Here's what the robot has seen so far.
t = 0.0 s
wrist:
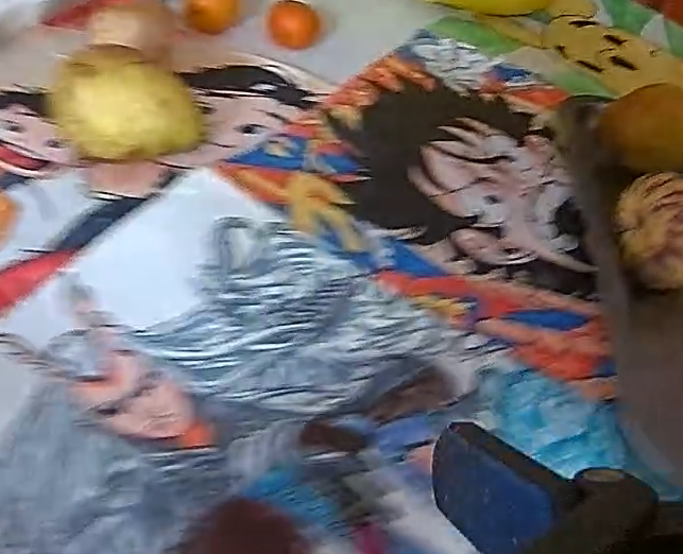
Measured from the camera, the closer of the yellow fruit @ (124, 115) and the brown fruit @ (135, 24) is the yellow fruit.
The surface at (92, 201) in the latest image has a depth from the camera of 0.322 m.
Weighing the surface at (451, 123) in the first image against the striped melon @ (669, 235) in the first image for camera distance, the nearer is the striped melon @ (669, 235) in the first image.
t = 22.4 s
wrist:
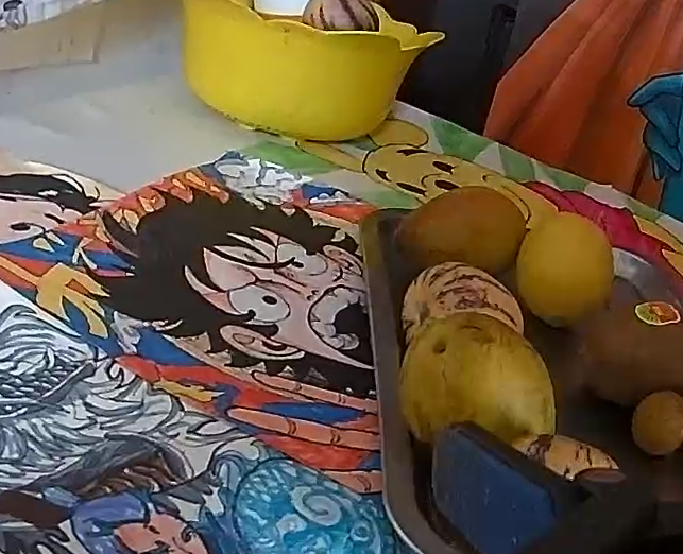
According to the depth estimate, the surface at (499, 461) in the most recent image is 0.122 m from the camera.
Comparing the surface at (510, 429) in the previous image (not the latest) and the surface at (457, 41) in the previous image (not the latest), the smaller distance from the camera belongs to the surface at (510, 429) in the previous image (not the latest).
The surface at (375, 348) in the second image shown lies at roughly 0.336 m from the camera.
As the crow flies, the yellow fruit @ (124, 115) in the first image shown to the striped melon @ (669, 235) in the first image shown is 0.244 m.
